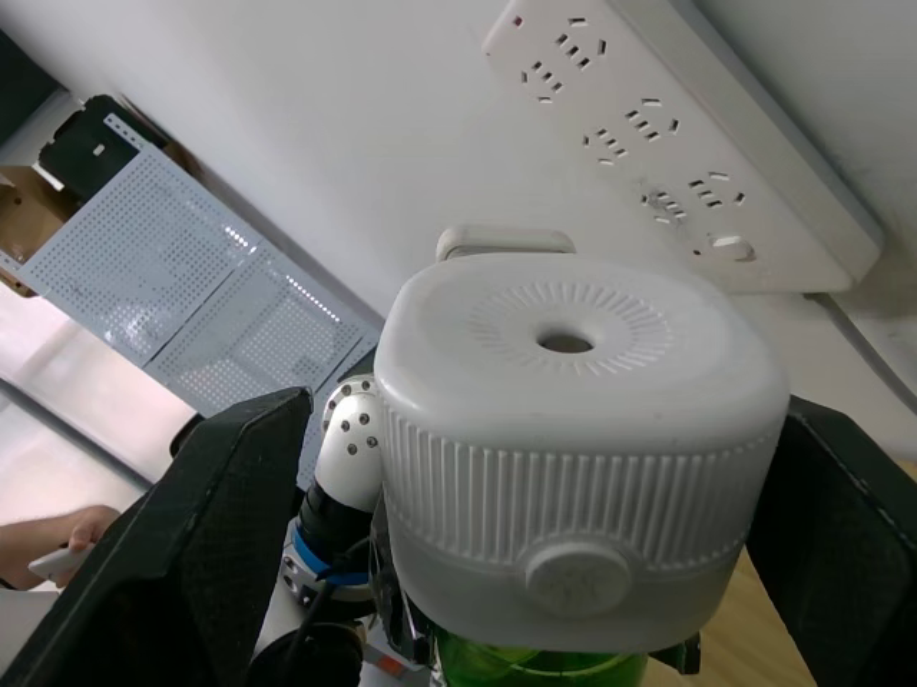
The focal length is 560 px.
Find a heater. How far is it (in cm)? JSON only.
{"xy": [573, 444], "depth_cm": 6.6}
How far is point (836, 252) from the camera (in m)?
0.218
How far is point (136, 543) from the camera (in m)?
0.058
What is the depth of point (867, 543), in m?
0.062
